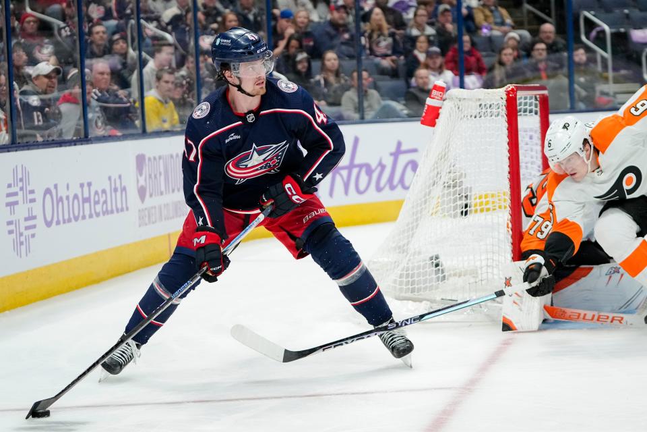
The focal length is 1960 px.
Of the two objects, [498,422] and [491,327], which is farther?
[491,327]

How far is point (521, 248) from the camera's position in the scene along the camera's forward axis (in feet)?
23.1

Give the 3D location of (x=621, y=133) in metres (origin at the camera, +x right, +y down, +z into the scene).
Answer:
(1.03, -0.28, 6.77)

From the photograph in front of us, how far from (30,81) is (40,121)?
0.21m

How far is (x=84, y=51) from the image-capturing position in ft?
34.9

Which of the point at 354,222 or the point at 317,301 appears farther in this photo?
the point at 354,222

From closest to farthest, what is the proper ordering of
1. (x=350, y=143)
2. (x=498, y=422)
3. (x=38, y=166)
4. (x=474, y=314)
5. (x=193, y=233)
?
(x=498, y=422) → (x=193, y=233) → (x=474, y=314) → (x=38, y=166) → (x=350, y=143)

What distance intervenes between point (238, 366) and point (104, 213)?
3776mm

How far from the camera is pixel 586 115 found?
1487cm

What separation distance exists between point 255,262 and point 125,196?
0.94 meters

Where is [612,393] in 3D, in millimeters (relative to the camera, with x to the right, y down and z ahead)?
(805, 493, 5469)

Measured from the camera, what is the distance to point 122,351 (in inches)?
245

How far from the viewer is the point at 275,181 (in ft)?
20.9

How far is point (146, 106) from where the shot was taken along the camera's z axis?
1186cm

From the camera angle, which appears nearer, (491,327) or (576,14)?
(491,327)

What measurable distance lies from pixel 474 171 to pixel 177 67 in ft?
15.8

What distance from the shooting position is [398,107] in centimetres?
1464

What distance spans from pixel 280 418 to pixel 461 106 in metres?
3.14

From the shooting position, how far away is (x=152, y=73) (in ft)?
39.8

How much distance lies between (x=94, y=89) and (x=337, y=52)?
4041 mm

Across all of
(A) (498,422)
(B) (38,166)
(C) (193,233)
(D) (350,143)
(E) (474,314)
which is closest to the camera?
(A) (498,422)

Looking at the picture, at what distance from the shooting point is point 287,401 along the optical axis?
18.4 ft

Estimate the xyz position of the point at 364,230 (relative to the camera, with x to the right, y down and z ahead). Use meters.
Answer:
(0.28, 0.10, 13.45)
